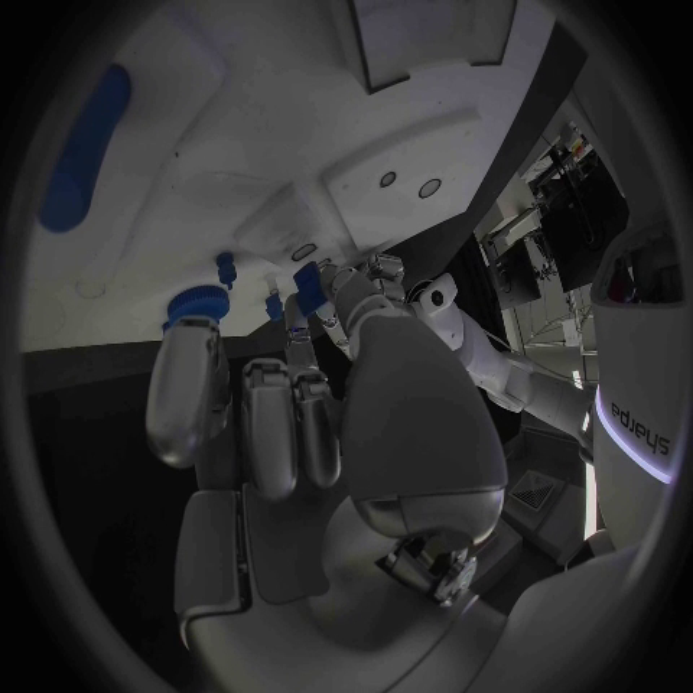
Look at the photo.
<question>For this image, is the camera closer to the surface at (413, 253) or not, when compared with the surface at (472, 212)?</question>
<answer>no</answer>
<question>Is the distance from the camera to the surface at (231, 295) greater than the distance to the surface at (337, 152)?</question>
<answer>yes</answer>
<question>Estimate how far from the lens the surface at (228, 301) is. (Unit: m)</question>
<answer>0.174 m</answer>
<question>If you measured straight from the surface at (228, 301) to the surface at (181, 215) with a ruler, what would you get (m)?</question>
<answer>0.103 m</answer>
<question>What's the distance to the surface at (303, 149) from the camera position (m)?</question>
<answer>0.082 m</answer>
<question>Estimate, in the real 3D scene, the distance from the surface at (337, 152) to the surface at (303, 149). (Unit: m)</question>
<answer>0.021 m</answer>
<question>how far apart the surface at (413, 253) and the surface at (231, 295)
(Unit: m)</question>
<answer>0.296 m</answer>
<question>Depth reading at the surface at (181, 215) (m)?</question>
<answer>0.076 m</answer>
